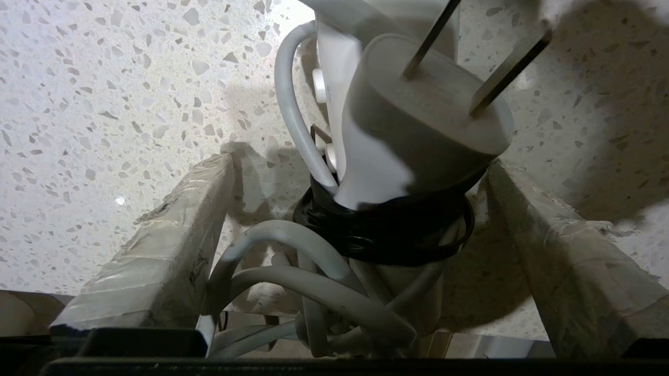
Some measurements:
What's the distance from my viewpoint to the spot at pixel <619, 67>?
I'd estimate 0.110 meters.
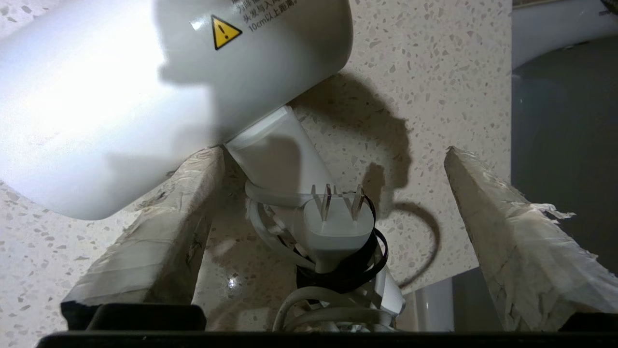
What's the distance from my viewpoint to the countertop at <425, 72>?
I'd estimate 0.190 meters.
